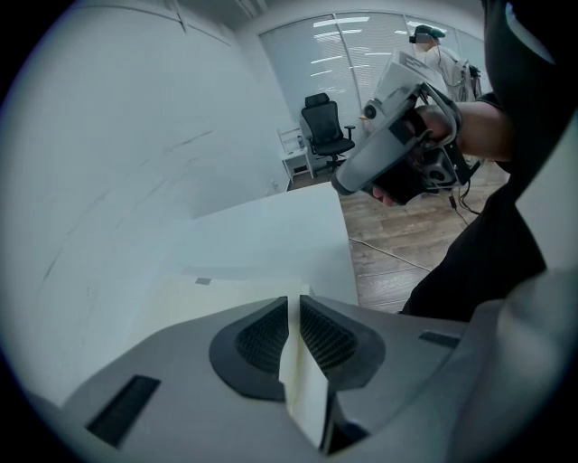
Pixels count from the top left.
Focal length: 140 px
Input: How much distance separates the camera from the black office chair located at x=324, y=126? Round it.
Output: 67 inches
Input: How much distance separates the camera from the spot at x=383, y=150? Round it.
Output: 3 inches
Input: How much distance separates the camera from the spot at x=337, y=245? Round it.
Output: 9 inches
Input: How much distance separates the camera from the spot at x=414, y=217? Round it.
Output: 40 inches
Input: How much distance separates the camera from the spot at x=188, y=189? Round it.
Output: 21 inches
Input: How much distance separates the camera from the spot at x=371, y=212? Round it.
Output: 48 inches
